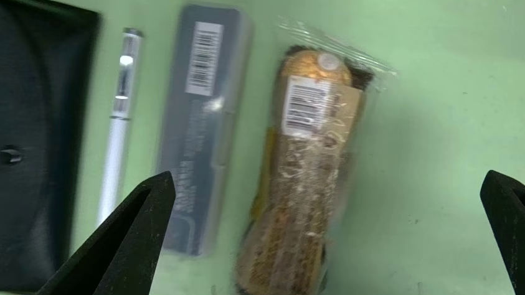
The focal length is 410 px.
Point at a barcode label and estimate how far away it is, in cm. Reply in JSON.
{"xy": [206, 41], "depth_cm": 20.0}
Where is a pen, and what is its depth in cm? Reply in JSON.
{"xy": [131, 35], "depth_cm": 22.5}
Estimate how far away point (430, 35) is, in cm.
19.5
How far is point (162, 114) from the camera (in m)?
0.224
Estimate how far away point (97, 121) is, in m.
0.230
